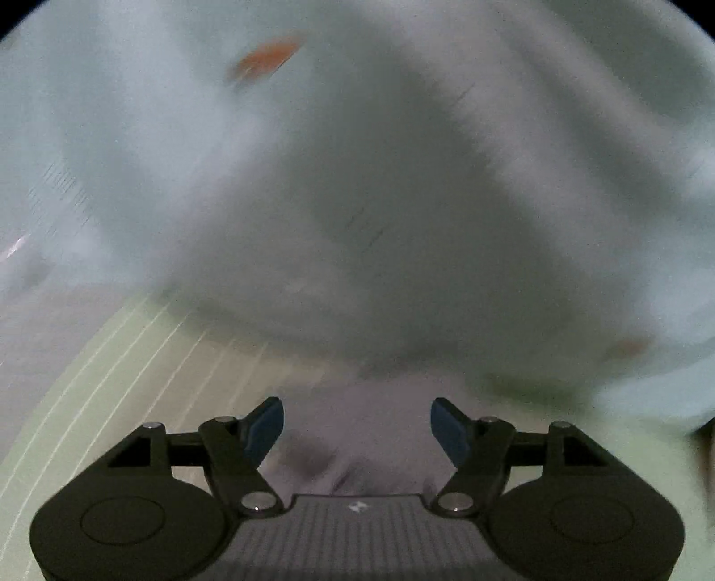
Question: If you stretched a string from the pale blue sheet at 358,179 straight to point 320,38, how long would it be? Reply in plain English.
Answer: Estimated: 12.1 cm.

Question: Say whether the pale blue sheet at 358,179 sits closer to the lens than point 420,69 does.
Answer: no

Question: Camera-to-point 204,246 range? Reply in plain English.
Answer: Looks like 29.2 cm.

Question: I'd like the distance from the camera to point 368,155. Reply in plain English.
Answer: It's about 23.1 cm away.

